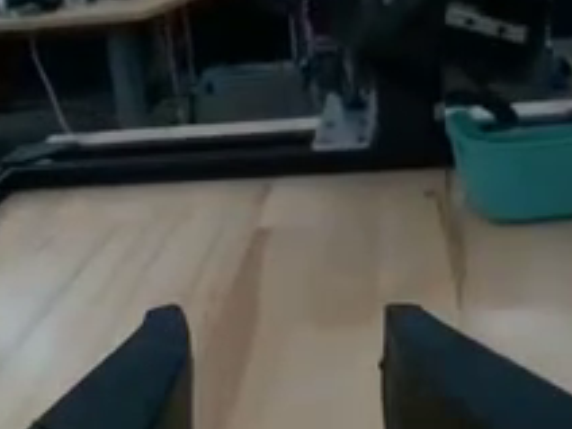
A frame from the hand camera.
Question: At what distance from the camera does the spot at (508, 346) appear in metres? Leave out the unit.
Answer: 0.467

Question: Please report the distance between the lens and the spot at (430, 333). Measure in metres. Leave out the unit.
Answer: 0.098

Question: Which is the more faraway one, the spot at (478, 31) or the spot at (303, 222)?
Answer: spot at (303, 222)

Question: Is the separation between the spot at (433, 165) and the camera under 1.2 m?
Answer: Yes

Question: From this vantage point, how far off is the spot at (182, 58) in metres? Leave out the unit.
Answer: 3.549

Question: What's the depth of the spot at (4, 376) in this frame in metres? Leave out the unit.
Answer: 0.484

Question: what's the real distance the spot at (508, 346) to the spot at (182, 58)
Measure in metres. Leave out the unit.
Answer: 3.209

